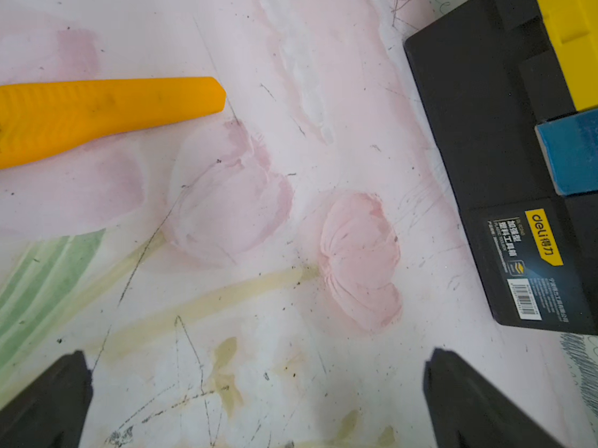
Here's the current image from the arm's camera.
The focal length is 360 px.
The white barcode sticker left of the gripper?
No
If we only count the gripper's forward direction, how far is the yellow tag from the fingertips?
23.7cm
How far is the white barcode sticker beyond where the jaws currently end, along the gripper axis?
22.7cm
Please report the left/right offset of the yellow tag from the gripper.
Right by 27.9cm
